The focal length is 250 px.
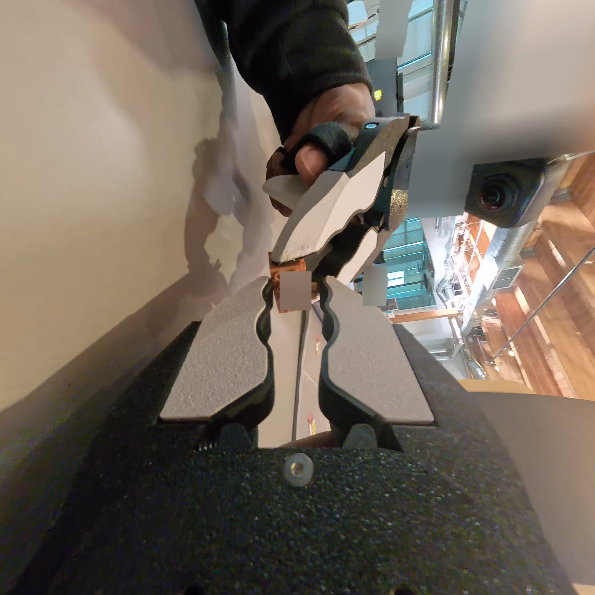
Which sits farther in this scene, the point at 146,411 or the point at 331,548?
the point at 146,411

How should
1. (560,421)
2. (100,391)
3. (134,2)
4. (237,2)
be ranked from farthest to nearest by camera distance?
(560,421) > (237,2) > (134,2) > (100,391)

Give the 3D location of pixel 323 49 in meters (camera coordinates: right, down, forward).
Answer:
(0.018, -0.179, 0.180)

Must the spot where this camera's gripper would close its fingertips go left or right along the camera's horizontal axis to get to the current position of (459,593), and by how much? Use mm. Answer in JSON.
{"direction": "right", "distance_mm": 24}

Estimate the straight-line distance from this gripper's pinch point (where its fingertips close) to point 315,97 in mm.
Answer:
155

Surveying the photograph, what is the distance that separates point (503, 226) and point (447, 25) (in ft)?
21.52

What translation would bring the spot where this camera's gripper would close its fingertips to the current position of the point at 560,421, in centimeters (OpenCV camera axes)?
(54.9, 26.9, 37.6)

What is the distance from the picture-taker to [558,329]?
372.4 centimetres

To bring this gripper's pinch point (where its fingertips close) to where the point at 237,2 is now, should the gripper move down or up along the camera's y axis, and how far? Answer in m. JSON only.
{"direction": "up", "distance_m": 0.192}

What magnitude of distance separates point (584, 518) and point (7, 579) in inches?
29.24

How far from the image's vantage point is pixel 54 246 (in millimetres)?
84

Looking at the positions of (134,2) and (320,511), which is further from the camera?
(134,2)

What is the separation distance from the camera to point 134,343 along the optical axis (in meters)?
0.10

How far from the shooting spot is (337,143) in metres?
0.14

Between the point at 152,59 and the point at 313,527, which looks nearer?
the point at 313,527

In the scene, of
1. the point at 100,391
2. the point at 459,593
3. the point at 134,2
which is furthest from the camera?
the point at 134,2

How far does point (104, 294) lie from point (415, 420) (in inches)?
4.49

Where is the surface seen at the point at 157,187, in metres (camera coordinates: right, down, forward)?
(-0.073, -0.057, 0.129)

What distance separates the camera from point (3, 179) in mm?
75

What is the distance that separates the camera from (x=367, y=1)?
144.67 inches

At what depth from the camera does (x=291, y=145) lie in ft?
0.65

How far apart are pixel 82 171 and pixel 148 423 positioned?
0.10 meters

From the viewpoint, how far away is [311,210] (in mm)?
121

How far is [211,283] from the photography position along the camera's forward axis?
15.7 cm

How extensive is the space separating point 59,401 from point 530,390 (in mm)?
782

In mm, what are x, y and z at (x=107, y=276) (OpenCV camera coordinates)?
(-75, -8, 98)

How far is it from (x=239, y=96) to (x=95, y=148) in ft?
0.64
